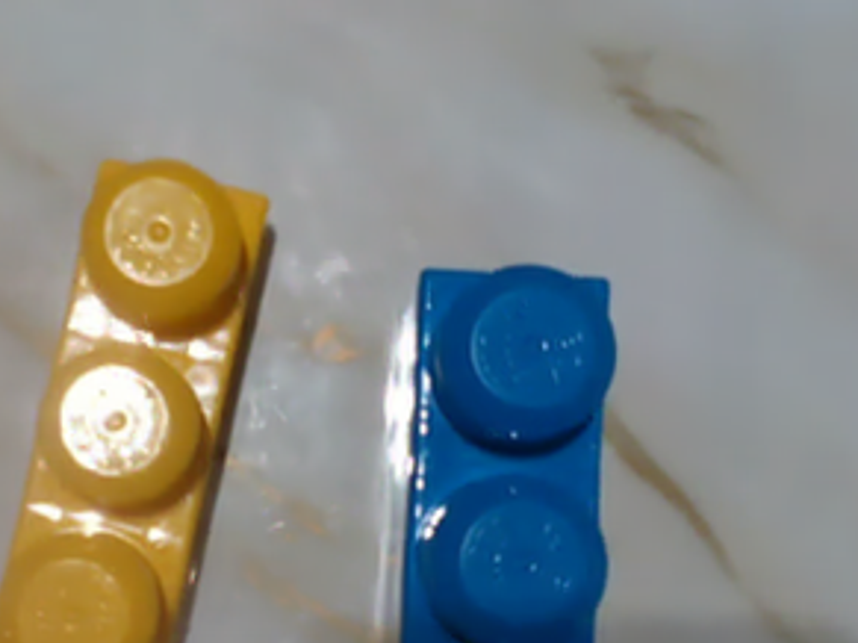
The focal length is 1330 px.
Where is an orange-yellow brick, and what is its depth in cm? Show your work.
Position in the image: (169, 269)
Edge pixels: (23, 510), (198, 550)
Size in pixels = sqrt((198 - 23)^2 + (550 - 510)^2) = 180 px
Real size: about 3.1 cm
Distance from the camera = focal length * real size / size in pixels = 1330 * 3.1 / 180 = 22.9 cm
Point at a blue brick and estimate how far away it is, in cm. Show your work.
Position in the image: (517, 352)
Edge pixels: (407, 553), (604, 565)
Size in pixels = sqrt((604 - 407)^2 + (565 - 553)^2) = 197 px
Real size: about 3.0 cm
Distance from the camera = focal length * real size / size in pixels = 1330 * 3.0 / 197 = 20.3 cm
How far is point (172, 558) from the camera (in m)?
0.233
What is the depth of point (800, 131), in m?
0.255
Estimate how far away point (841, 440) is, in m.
0.251
